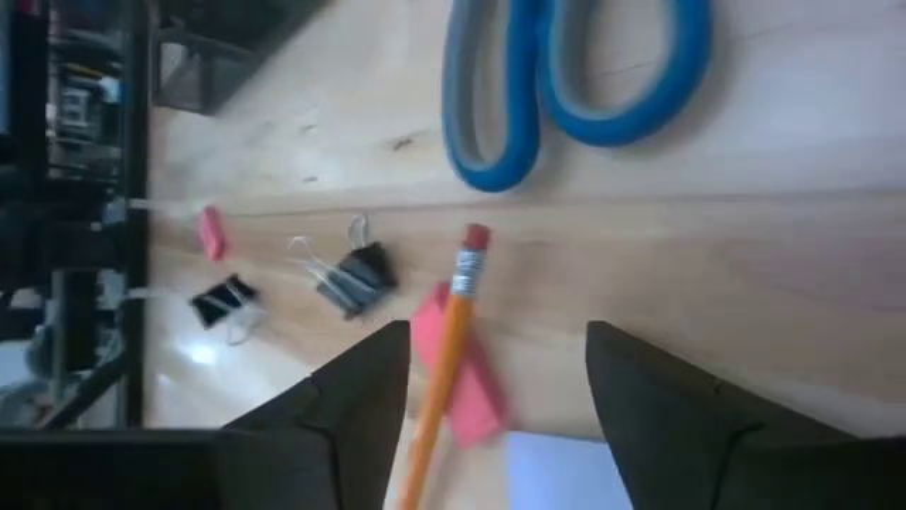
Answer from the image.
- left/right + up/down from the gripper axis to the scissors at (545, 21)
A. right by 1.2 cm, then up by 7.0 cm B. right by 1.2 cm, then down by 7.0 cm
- A
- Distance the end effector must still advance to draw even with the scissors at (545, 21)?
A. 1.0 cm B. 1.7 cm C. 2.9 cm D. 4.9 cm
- C
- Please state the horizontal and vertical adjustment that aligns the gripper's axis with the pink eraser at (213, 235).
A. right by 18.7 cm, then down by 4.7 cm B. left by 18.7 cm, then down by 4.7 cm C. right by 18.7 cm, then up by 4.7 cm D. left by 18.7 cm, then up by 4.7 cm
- B
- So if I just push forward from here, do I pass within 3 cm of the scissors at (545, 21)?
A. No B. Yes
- A
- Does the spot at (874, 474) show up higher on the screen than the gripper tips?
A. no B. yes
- A
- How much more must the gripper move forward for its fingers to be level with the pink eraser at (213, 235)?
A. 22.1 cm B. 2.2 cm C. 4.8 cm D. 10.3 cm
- A
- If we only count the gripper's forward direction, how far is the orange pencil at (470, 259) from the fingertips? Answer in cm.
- 1.8 cm.
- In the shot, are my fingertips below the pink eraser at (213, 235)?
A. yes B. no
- A
